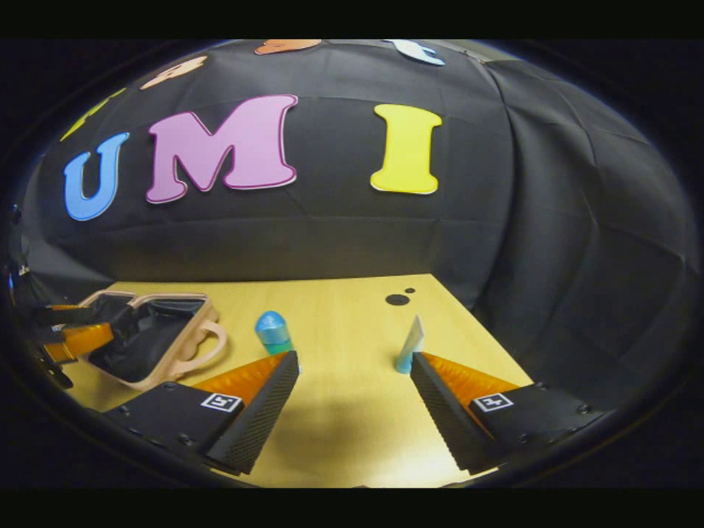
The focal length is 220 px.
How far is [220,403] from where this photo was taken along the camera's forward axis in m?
0.057

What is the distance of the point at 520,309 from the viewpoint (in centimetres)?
54.5

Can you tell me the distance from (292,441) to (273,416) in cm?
16.1

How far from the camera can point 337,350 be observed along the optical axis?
1.069 feet

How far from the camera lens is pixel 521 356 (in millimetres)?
499

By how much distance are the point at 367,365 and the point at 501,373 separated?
0.739 feet

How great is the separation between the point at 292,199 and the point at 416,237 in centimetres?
32.1

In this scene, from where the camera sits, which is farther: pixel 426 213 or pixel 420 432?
pixel 426 213

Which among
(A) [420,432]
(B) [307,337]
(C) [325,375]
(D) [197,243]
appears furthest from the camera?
(D) [197,243]

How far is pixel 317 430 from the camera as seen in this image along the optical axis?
0.585 ft

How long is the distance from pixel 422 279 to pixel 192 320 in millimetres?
552

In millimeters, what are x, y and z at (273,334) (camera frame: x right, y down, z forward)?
(-90, 90, 231)

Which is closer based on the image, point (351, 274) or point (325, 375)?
point (325, 375)

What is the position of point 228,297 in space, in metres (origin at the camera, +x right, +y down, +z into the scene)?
(-0.304, 0.087, 0.478)

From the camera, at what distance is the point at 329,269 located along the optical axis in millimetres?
570

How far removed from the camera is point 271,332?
0.229 m

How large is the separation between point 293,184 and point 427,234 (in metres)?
0.354

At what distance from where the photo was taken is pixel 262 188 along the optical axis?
0.420m

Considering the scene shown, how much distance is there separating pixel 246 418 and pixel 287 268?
0.515 metres

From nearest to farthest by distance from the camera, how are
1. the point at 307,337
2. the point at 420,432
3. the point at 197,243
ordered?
the point at 420,432 → the point at 307,337 → the point at 197,243

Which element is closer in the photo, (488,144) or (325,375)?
(325,375)

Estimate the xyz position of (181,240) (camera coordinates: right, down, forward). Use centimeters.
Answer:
(-44.6, -8.4, 44.4)

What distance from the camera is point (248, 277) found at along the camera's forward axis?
55.3cm
